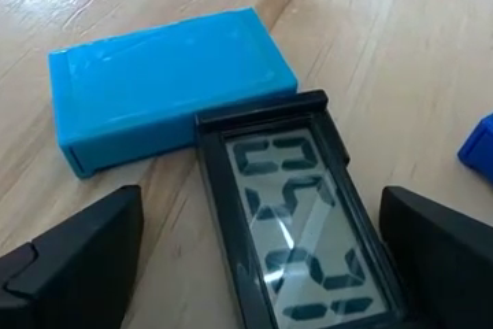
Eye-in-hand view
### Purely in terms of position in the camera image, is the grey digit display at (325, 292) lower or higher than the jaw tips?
lower

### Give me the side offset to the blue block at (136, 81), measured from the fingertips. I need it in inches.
1.2 left

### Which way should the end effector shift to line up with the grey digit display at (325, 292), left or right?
right

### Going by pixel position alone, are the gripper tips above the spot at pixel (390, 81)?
no

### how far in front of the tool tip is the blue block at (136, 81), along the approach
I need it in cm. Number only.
1.6

